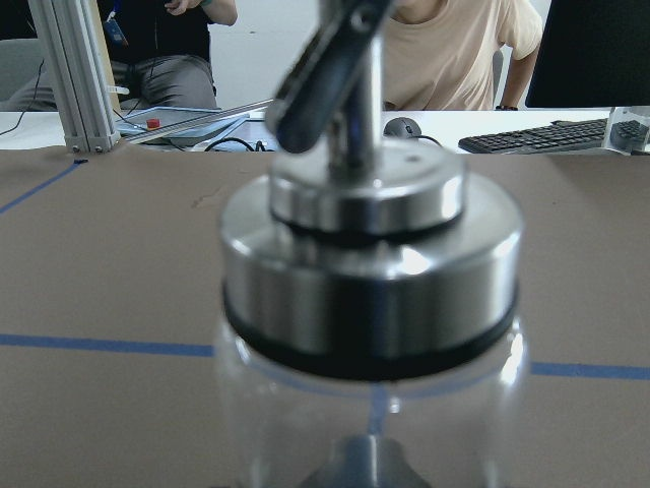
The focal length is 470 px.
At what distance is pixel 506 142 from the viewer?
93.0 cm

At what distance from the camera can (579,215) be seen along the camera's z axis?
0.456 metres

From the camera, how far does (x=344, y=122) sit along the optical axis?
0.071 m

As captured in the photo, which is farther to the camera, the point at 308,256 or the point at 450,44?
the point at 450,44

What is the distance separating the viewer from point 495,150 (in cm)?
89.1

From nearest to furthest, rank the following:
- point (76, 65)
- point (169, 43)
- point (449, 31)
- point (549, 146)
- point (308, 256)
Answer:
point (308, 256), point (76, 65), point (549, 146), point (449, 31), point (169, 43)

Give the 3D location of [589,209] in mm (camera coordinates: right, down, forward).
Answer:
(261, -32, 464)

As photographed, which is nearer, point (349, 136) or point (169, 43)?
point (349, 136)

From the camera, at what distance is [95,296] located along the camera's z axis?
0.349 meters

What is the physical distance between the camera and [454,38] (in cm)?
125.9

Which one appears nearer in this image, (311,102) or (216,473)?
(311,102)

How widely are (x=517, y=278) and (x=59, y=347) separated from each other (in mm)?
319

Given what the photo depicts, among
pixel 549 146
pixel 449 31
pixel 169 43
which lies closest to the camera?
pixel 549 146

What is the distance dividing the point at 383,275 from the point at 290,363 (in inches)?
0.75

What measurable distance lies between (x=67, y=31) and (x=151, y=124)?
0.454 metres

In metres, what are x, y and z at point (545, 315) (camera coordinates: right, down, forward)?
(0.150, 0.050, 0.320)

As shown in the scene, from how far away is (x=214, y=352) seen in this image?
294 mm

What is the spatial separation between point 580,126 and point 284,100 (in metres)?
1.131

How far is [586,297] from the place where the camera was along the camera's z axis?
33.7 cm

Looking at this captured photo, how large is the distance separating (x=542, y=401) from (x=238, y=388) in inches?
6.61

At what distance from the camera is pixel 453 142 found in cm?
99.3

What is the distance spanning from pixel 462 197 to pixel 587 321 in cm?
28.9

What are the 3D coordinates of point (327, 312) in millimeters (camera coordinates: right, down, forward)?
(0, 9, 63)
